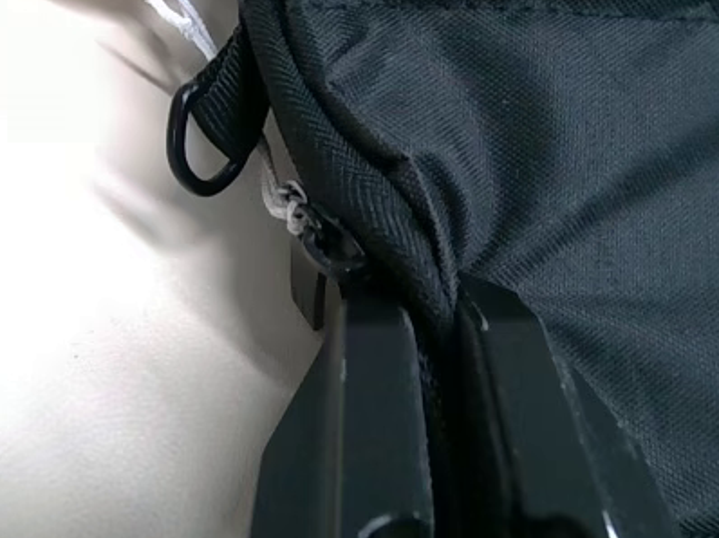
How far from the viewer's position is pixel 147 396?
0.359 ft

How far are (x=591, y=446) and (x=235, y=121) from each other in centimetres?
7.3

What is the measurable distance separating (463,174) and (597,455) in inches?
2.06

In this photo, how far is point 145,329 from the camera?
0.114 metres

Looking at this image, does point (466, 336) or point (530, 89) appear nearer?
point (466, 336)

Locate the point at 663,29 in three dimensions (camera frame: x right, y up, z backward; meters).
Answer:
(0.055, 0.043, -0.125)

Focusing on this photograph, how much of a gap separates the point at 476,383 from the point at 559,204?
45 millimetres

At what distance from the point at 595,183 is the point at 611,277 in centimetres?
1.5

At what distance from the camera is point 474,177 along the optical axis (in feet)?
0.347

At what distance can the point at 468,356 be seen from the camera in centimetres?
7.3

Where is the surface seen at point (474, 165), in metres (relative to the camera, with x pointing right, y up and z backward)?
(0.017, 0.016, -0.106)

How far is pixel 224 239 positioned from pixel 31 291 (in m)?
0.032

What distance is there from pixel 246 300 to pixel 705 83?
8.9 cm

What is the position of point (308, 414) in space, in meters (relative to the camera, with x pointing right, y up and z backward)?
(-0.005, -0.013, -0.067)

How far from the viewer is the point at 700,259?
0.111 m

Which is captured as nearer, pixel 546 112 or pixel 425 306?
pixel 425 306

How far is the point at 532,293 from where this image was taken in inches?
3.97

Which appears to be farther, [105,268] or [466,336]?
[105,268]

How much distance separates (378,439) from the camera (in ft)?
0.204

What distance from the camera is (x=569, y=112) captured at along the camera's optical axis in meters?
0.112

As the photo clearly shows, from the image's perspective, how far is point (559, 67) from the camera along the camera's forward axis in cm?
11.4
